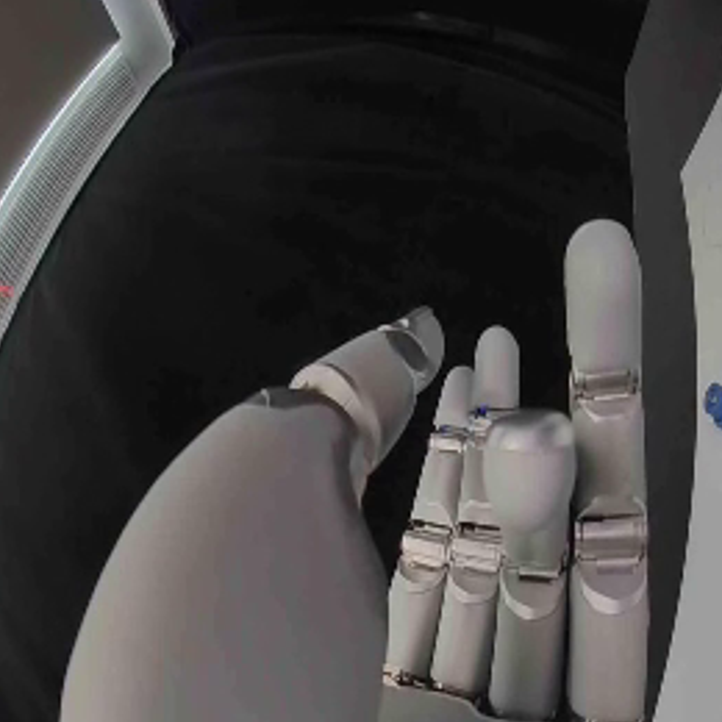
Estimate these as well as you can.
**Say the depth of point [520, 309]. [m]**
0.612 metres

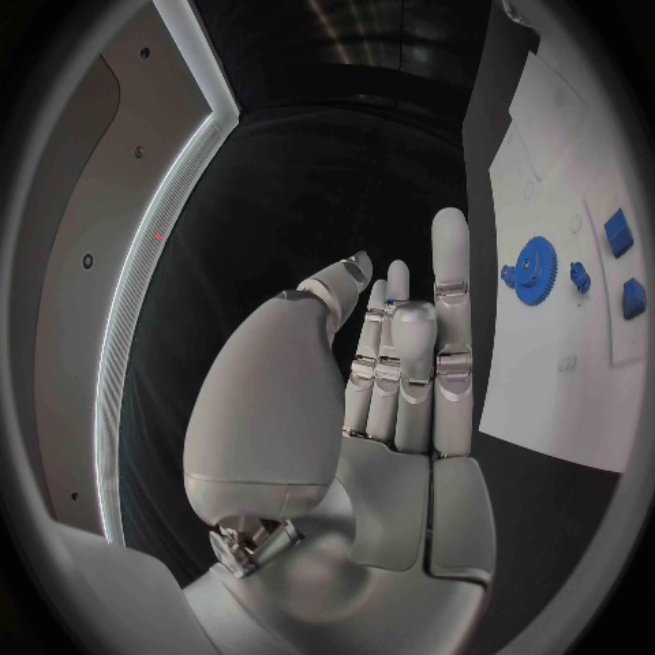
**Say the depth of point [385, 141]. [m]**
0.666 metres

